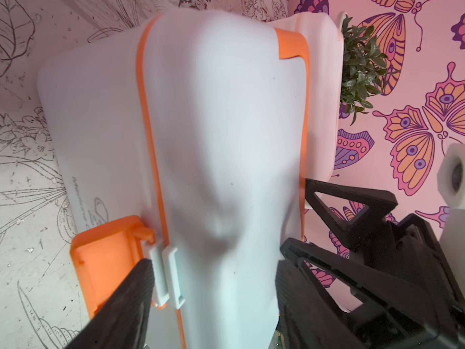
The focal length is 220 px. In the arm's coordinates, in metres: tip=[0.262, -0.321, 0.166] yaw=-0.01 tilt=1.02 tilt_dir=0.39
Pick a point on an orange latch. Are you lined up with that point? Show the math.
Orange latch: pixel (101, 253)
Spot straight below the gripper: (205, 266)
Gap right in the image ≈ -0.025 m
Gap up in the image ≈ 0.005 m
Image right, in the arm's axes = (cos(yaw), sin(yaw)) = (cos(-0.01), sin(-0.01)) = (1.000, -0.010)
Image up, in the arm's axes = (-sin(yaw), cos(yaw)) = (0.010, 1.000)
Move = gap right × image right + gap up × image up = -0.025 × (1.000, -0.010) + 0.005 × (0.010, 1.000) = (-0.025, 0.005) m
Target = tip + move = (0.262, -0.321) + (-0.025, 0.005) = (0.237, -0.316) m
Length of the move = √((-0.025)² + 0.005²) = 0.025 m
Lined up (within 0.02 m)? 0.025 ≥ 0.02, so no
